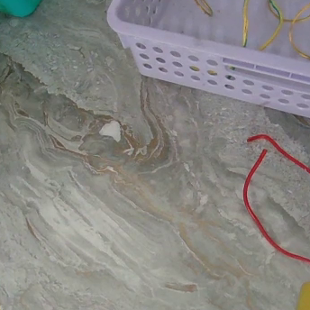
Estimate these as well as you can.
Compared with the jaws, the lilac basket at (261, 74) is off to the right.
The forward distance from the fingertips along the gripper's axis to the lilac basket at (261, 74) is 19.5 centimetres.
